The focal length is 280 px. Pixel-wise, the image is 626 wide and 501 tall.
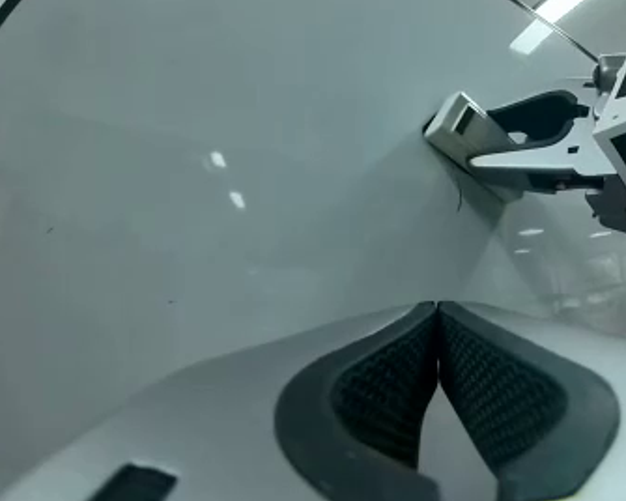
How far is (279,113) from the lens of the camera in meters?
0.212

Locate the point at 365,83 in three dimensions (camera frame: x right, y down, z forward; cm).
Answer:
(3.9, -15.0, 22.6)

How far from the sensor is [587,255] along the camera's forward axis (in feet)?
0.794

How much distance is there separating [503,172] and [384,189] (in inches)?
3.80

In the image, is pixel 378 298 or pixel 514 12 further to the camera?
pixel 514 12

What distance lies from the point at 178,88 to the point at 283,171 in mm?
107

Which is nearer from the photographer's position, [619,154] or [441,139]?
[619,154]

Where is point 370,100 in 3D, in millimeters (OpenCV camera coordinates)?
(44, -132, 224)

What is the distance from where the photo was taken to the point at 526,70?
0.889 ft

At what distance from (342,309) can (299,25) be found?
25.3 cm

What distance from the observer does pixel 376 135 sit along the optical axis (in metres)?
0.221

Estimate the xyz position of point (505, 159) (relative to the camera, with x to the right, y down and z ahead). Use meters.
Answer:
(0.139, -0.063, 0.166)

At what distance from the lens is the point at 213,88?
8.16 inches

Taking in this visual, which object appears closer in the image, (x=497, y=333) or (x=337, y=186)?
(x=497, y=333)

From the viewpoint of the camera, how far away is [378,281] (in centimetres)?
20.8

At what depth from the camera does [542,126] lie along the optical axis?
17.6 centimetres

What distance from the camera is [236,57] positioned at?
0.212 metres

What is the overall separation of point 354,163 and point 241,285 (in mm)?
119

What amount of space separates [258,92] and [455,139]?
168 mm

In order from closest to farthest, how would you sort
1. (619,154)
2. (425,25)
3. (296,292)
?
(619,154), (296,292), (425,25)

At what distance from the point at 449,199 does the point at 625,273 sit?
0.331 metres

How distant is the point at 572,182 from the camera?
0.437 ft

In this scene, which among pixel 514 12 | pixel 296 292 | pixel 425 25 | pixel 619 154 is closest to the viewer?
pixel 619 154
